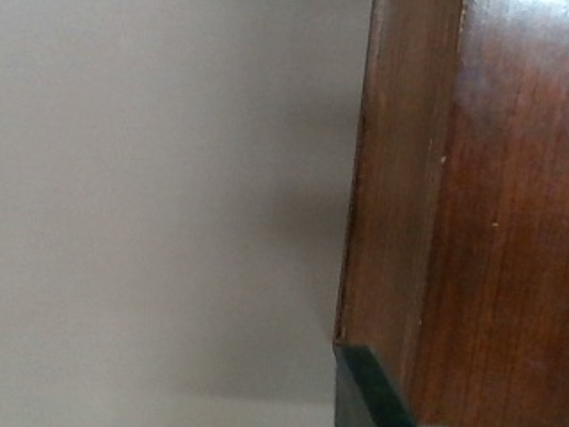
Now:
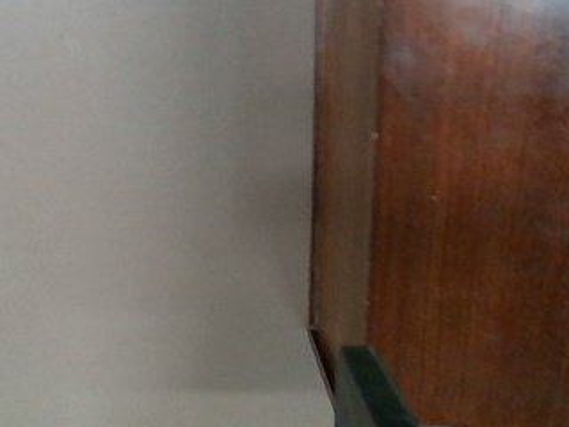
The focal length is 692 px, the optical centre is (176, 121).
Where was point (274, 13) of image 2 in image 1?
[328, 28]
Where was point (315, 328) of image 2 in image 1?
[341, 341]
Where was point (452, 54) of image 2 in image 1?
[526, 85]
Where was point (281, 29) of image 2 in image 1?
[334, 44]
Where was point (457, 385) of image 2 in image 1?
[500, 410]
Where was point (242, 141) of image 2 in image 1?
[285, 152]
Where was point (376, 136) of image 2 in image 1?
[444, 159]
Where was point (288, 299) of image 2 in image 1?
[316, 312]
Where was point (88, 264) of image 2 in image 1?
[120, 261]
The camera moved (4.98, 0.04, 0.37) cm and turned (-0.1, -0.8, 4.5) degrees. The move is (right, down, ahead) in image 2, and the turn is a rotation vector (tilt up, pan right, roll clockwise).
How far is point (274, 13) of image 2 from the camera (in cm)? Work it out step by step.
Match in image 1: (328, 28)
Lens distortion: small
Without the rotation = (328, 28) rotated by (0.1, 0.8, -4.5) degrees = (330, 14)
Parallax in x = 330 - 274 = 56 px
Pixels from centre = 330 - 176 = 154 px
Depth = (focal length * move right - pixels from centre * move ahead) / parallax = (692 * 4.98 - 154 * 0.37) / 56 = (3446.16 - 56.98) / 56 = 3389.18 / 56 = 60.5 cm
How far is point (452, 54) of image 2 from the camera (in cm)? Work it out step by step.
Match in image 1: (526, 85)
Lens distortion: small
Without the rotation = (526, 85) rotated by (0.1, 0.8, -4.5) degrees = (534, 56)
Parallax in x = 534 - 452 = 82 px
Pixels from centre = 534 - 176 = 358 px
Depth = (focal length * move right - pixels from centre * move ahead) / parallax = (692 * 4.98 - 358 * 0.37) / 82 = (3446.16 - 132.46) / 82 = 3313.7 / 82 = 40.4 cm
